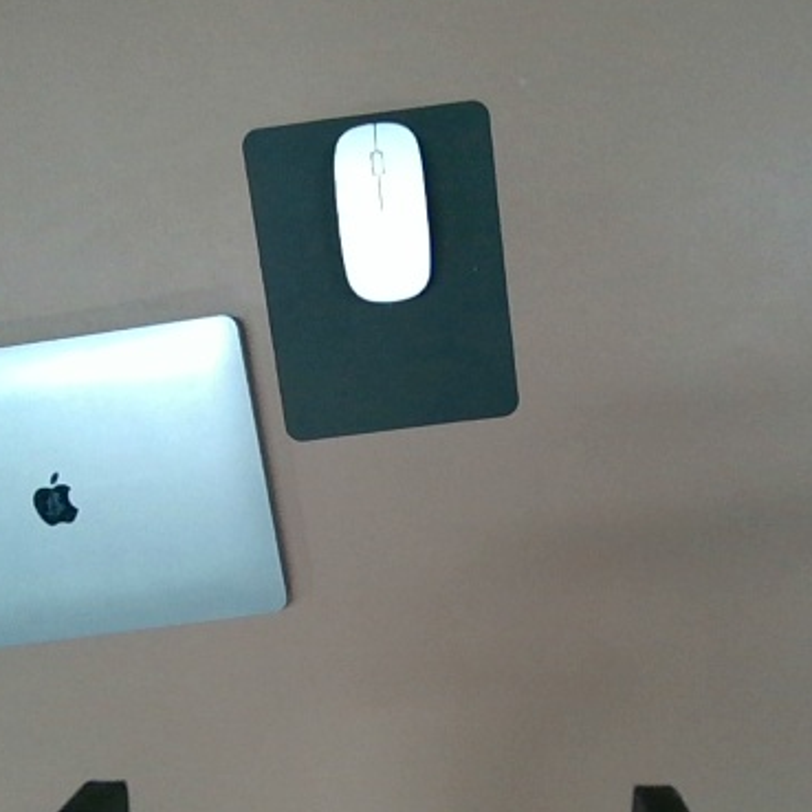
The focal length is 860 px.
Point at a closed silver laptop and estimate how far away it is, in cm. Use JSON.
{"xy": [56, 487], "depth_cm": 60.1}
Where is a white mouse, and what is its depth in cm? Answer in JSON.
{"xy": [379, 214], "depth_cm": 55.2}
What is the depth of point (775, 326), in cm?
58.9
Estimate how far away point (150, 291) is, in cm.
58.0
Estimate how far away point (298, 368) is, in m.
0.591
